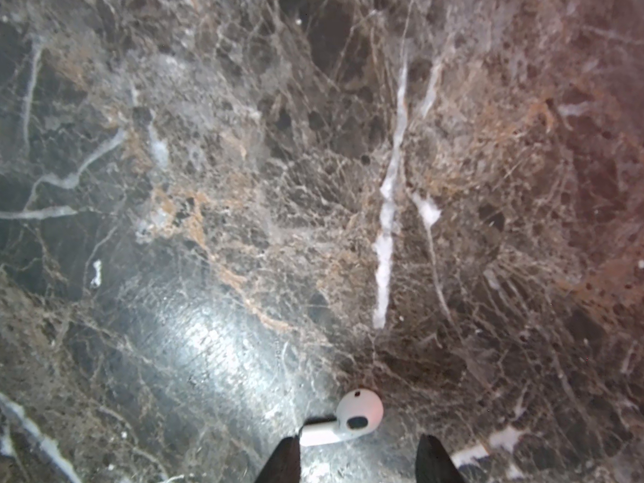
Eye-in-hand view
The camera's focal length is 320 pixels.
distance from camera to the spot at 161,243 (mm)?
128 millimeters
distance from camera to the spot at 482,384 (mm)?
105 millimeters
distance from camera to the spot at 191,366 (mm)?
125 millimeters
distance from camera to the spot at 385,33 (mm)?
114 millimeters
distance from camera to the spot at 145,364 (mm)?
129 millimeters
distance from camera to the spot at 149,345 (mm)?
129 millimeters
